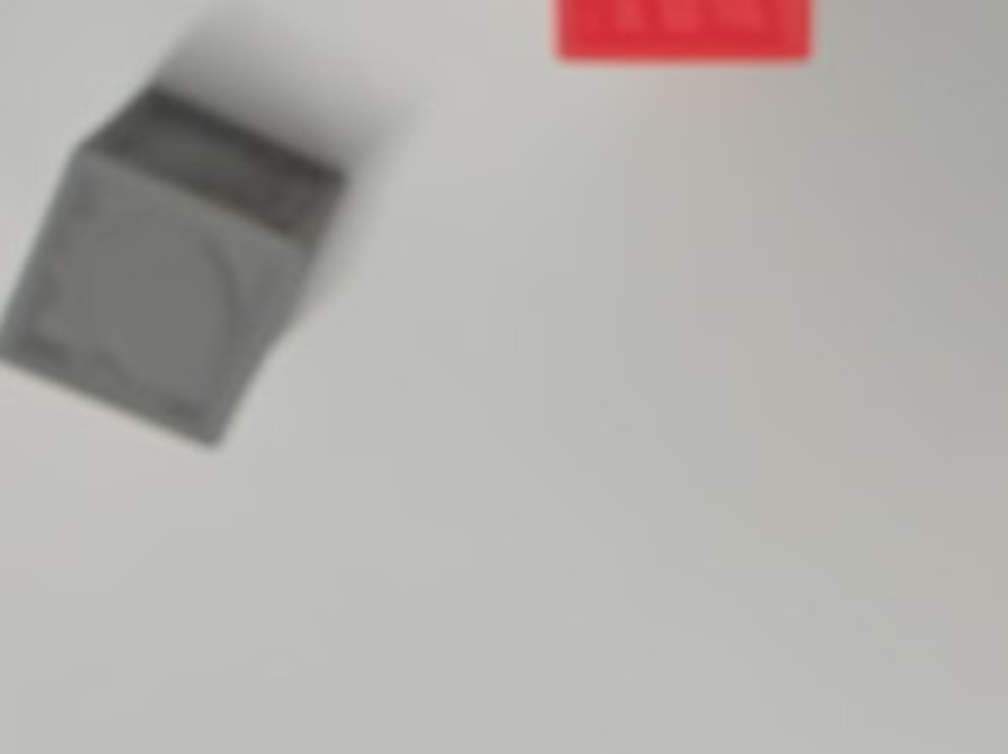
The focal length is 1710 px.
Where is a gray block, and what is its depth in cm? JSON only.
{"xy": [187, 221], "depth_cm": 37.1}
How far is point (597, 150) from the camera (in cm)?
41.8
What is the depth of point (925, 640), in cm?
45.9
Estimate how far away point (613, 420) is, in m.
0.440
